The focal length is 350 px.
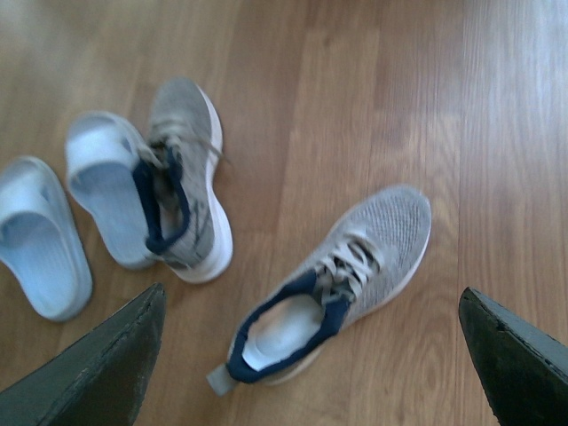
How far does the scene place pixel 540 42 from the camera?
43.5cm

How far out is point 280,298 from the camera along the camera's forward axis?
13.15 inches

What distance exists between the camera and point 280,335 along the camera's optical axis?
1.093 feet

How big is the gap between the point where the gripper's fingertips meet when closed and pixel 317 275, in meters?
0.229

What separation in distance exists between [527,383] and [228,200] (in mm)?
398

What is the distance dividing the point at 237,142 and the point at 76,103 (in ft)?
0.907

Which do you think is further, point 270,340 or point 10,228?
point 10,228

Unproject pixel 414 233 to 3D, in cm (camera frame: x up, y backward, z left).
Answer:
(-1.7, -36.4, -13.4)

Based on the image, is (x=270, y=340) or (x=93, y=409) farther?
(x=270, y=340)

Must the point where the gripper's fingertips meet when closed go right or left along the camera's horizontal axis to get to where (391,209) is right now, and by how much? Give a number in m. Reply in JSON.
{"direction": "right", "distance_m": 0.105}

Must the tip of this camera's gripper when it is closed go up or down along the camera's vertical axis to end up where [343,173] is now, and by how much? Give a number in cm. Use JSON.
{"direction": "up", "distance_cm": 7.6}

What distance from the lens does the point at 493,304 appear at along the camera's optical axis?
3.54 inches

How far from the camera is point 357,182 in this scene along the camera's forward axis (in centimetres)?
42.6

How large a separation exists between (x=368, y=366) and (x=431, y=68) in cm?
37.0

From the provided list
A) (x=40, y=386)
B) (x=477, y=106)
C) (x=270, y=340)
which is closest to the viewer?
(x=40, y=386)

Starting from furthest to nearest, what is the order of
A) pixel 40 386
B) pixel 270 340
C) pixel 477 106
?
pixel 477 106
pixel 270 340
pixel 40 386

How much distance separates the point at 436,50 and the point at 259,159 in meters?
0.268

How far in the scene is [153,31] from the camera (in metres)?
0.547

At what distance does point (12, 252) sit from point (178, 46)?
364 millimetres

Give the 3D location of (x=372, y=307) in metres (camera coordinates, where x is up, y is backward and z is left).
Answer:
(-0.091, -0.356, -0.089)

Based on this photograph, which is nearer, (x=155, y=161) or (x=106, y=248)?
(x=155, y=161)

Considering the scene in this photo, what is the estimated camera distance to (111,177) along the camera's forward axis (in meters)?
0.402

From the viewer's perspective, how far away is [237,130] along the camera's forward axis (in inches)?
18.60

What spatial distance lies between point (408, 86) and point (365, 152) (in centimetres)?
10.5

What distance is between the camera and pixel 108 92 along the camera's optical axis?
531 millimetres

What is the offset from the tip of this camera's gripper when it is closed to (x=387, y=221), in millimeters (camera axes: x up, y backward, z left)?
(18, -268, -99)

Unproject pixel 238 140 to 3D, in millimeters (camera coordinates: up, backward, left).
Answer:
(101, -468, 61)
